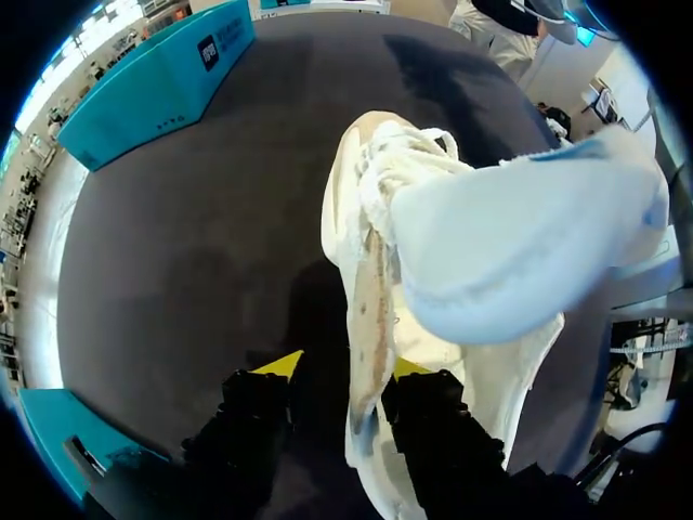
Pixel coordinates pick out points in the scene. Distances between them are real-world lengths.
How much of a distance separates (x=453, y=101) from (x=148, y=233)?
1.398ft

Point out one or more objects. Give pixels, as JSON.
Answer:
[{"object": "tongue", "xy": [520, 239]}]

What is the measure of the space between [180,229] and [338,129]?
7.49 inches

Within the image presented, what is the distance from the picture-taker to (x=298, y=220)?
18.4 centimetres

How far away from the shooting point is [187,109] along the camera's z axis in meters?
0.19

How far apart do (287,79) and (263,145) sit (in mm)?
146

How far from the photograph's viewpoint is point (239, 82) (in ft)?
0.79

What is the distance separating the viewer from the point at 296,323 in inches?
6.43

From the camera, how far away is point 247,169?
0.643ft

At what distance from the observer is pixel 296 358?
0.355ft

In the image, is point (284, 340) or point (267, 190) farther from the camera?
point (267, 190)

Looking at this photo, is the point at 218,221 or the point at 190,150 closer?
the point at 218,221

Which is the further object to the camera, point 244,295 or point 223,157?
point 223,157

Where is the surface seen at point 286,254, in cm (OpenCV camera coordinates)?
(-4.6, -0.9, 17.6)

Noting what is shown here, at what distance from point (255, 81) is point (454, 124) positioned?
28.9 cm

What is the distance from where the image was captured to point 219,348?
155mm

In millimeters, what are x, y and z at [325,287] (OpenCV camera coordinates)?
(-14, 17, 171)

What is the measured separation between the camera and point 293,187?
192mm
